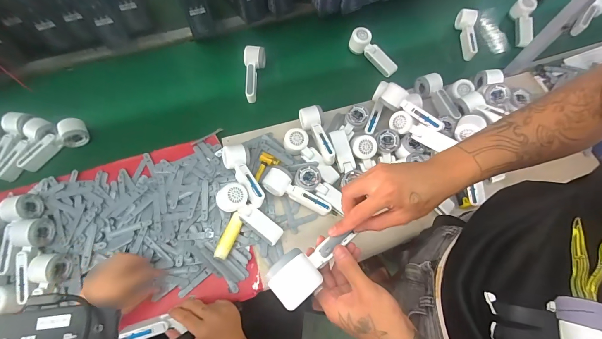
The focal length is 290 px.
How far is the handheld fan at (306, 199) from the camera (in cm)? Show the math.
Edge pixels: (268, 171), (326, 215)
True span: about 16.9 cm
Span in pixels = sqrt((326 - 268)^2 + (215 - 171)^2) = 73 px
Distance from the camera = focal length * true span / span in pixels = 290 * 16.9 / 73 = 67.1 cm
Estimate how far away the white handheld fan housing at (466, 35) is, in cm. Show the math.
Edge pixels: (466, 8), (466, 61)
True span: about 16.3 cm
Span in pixels = 61 - 8 = 53 px
Distance from the camera = focal length * true span / span in pixels = 290 * 16.3 / 53 = 89.2 cm
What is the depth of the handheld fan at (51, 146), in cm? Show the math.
Edge pixels: (17, 163), (86, 125)
True span: about 19.3 cm
Span in pixels = sqrt((86 - 17)^2 + (163 - 125)^2) = 79 px
Distance from the camera = focal length * true span / span in pixels = 290 * 19.3 / 79 = 70.8 cm
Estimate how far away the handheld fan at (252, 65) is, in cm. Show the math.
Edge pixels: (254, 45), (254, 103)
True span: about 16.0 cm
Span in pixels = 103 - 45 = 58 px
Distance from the camera = focal length * true span / span in pixels = 290 * 16.0 / 58 = 80.0 cm
